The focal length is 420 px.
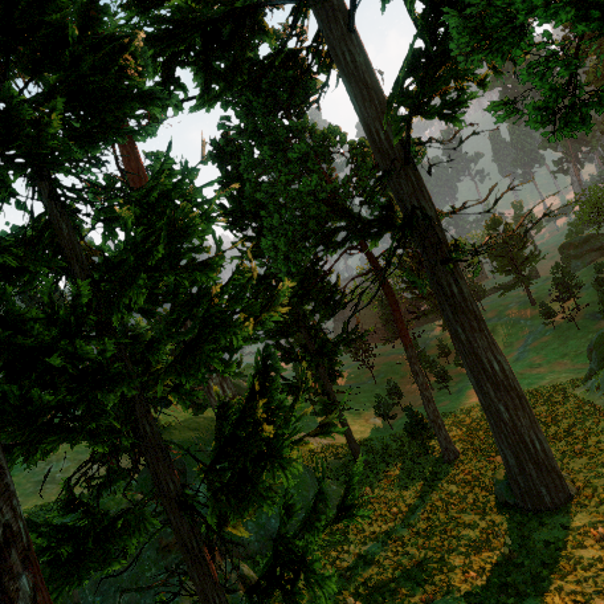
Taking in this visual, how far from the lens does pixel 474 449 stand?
25.8 m

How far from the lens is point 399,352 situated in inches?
2519

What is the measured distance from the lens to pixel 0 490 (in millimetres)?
1944

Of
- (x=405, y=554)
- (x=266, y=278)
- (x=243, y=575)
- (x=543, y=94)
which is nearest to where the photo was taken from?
(x=543, y=94)

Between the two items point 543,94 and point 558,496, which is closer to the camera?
point 543,94

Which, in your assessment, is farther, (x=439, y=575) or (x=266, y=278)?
(x=266, y=278)

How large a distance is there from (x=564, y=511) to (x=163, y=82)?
80.5 feet

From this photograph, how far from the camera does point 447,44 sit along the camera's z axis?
12332 mm

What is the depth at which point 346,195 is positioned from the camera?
19286 millimetres

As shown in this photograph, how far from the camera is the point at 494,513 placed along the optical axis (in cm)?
1786

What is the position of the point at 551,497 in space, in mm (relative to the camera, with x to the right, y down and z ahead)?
(9509, 7333, 16587)

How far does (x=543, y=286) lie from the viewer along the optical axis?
6423cm

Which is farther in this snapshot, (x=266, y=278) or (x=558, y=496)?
(x=266, y=278)

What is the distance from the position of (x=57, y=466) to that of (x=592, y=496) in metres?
38.5

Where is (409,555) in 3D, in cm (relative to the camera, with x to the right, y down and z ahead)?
(393, 908, 1607)

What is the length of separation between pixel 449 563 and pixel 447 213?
12711 mm

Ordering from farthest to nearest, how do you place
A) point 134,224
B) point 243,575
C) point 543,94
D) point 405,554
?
point 405,554
point 243,575
point 543,94
point 134,224

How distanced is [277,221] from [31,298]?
167 ft

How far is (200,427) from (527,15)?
24748 millimetres

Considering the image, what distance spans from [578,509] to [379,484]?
12110 millimetres

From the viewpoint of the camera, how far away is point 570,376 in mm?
35344

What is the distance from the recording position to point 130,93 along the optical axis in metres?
6.13

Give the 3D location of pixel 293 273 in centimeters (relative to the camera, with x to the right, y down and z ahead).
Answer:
(-46, -172, 2391)
